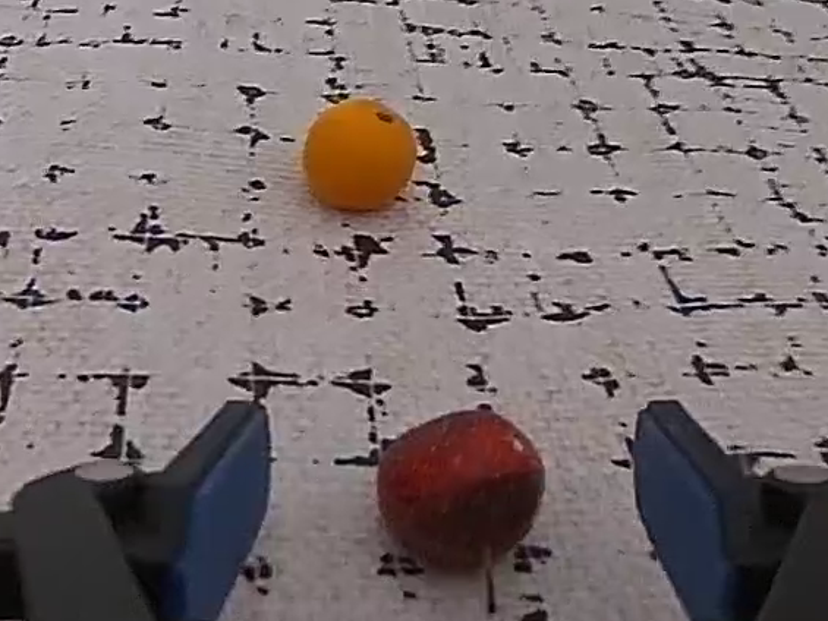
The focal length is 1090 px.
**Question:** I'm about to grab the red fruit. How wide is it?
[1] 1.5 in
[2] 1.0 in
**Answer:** [2] 1.0 in

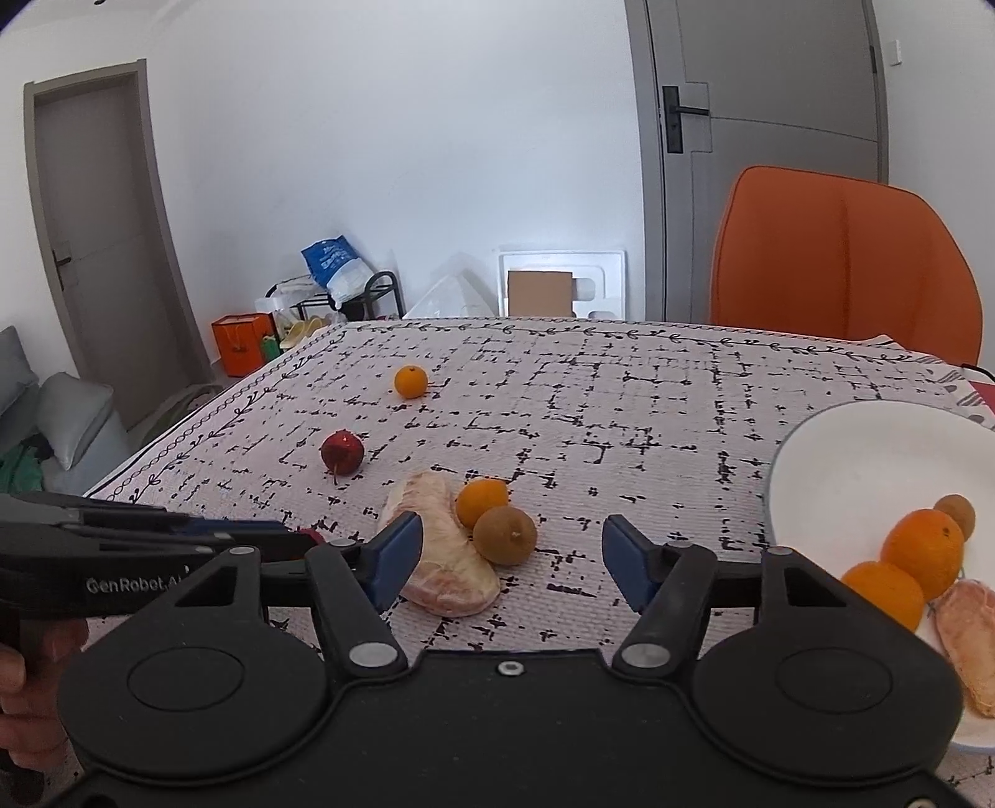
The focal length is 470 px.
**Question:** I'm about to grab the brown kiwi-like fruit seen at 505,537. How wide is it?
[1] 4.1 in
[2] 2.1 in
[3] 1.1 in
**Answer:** [3] 1.1 in

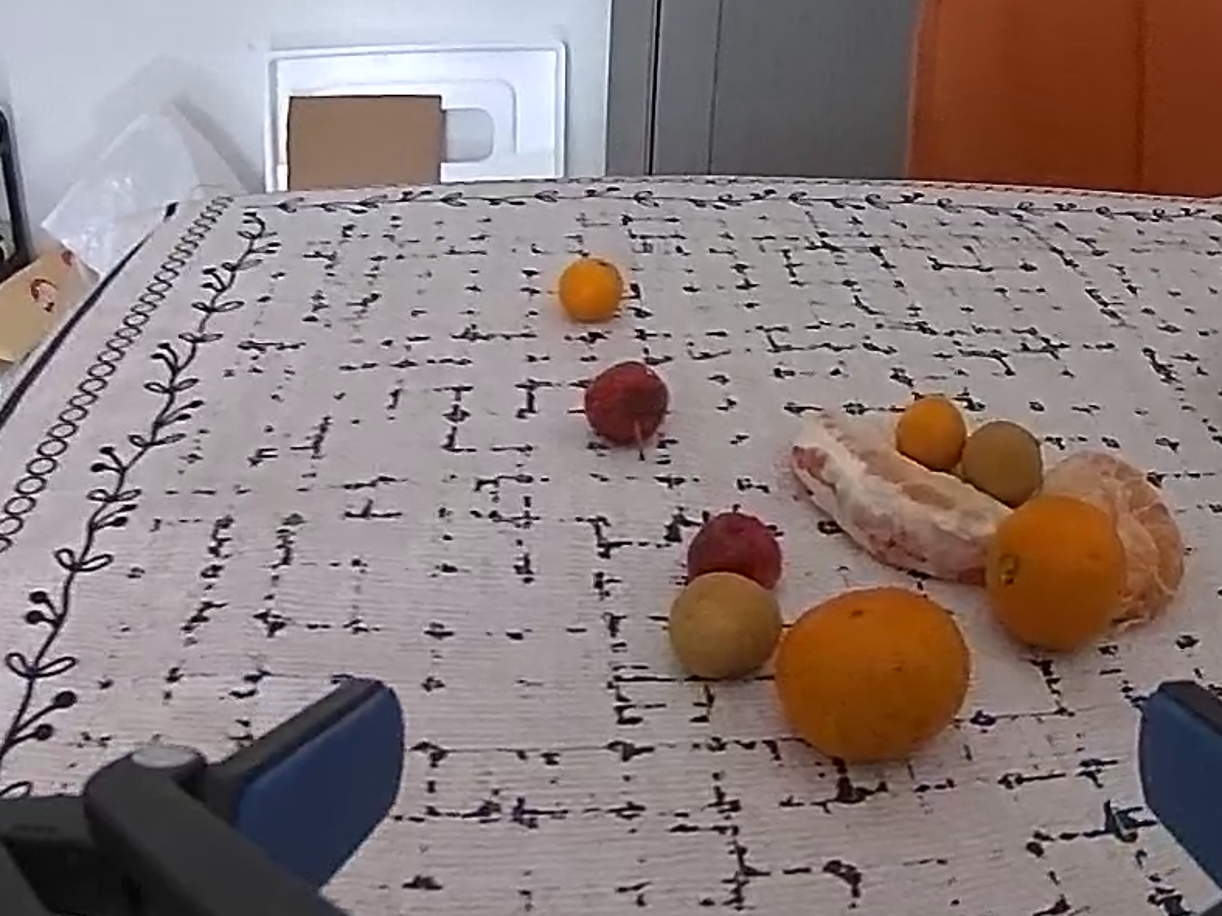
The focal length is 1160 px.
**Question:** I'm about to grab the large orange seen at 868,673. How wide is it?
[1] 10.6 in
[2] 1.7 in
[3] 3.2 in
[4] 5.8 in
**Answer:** [2] 1.7 in

